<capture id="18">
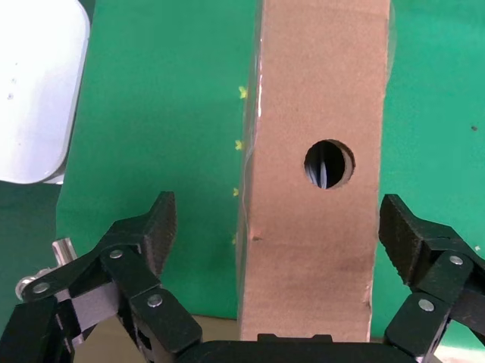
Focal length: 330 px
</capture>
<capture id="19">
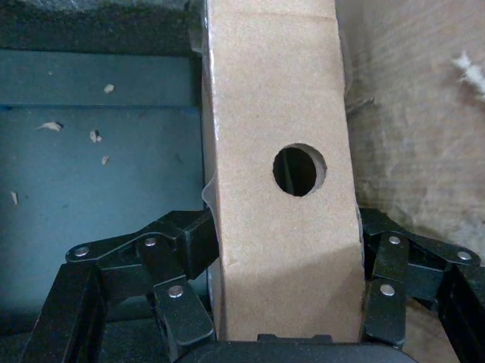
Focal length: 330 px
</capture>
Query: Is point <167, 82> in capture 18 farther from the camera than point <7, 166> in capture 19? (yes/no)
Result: Yes
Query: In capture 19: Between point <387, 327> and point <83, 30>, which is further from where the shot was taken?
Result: Point <83, 30>
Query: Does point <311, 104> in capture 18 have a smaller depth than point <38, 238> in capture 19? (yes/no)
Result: Yes
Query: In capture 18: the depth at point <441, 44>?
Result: Approximately 36.1 cm
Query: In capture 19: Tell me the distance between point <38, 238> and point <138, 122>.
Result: Approximately 13.0 cm
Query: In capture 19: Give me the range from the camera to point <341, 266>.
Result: Approximately 11.5 cm
